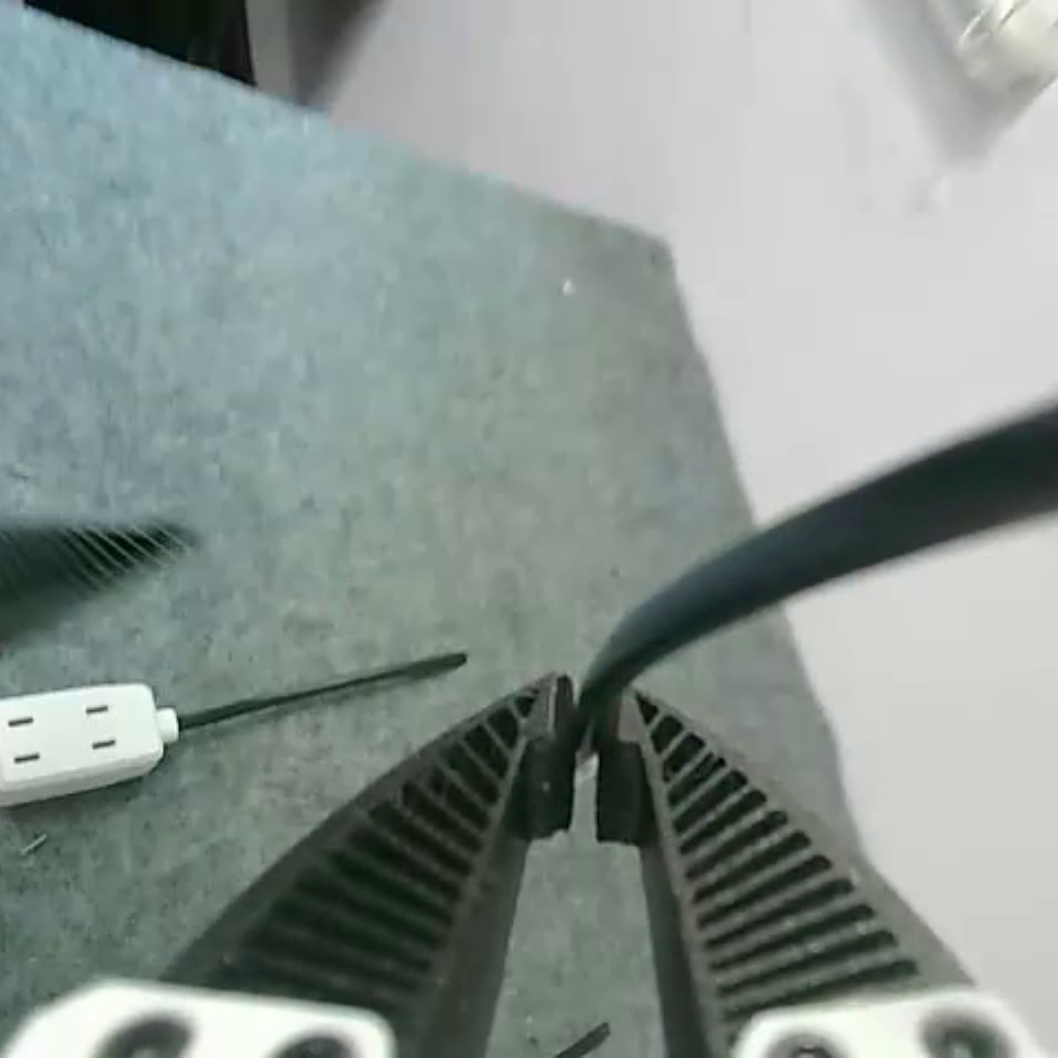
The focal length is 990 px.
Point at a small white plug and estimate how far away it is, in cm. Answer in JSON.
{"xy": [51, 743], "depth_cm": 31.6}
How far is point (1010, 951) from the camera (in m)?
0.479
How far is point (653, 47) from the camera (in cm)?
77.1
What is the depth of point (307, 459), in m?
0.451
